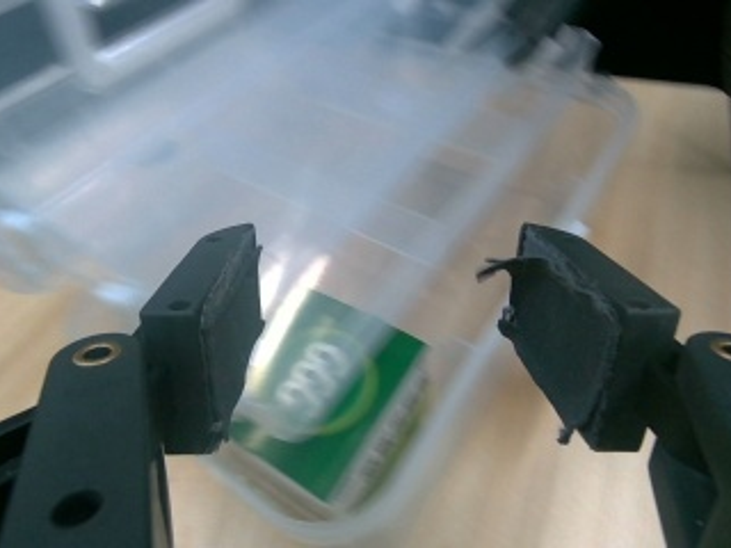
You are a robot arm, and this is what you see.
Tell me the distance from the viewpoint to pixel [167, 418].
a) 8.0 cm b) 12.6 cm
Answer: a
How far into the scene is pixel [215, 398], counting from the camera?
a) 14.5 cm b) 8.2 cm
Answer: b
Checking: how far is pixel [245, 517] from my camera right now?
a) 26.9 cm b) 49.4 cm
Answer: a
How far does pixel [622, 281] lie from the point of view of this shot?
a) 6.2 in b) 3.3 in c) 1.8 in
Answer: b
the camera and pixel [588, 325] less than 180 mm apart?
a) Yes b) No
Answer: a
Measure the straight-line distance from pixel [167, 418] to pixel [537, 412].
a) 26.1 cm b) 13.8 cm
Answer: a
